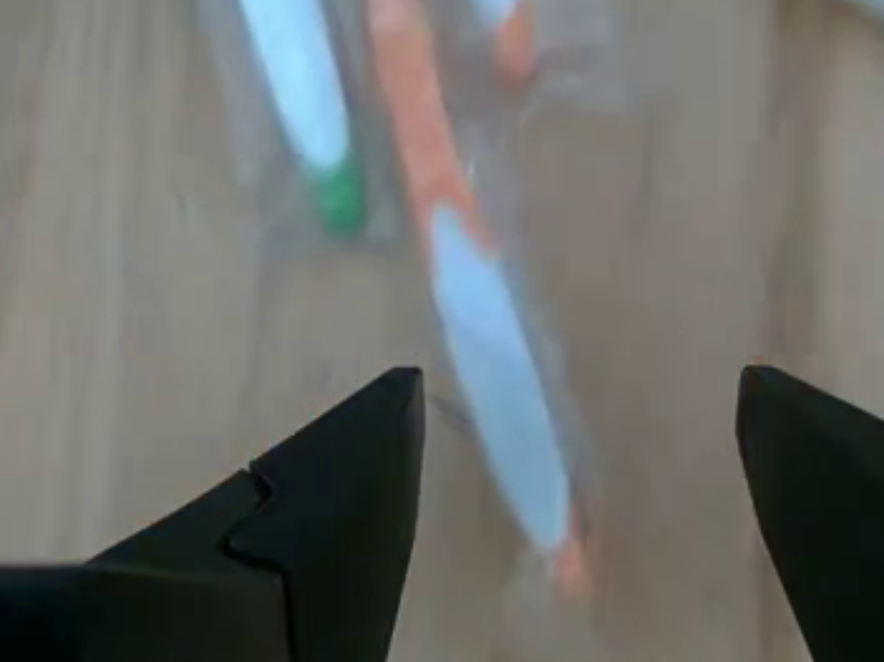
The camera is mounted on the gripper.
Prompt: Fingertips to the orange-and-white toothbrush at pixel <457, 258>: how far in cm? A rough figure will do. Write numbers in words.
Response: Five centimetres.

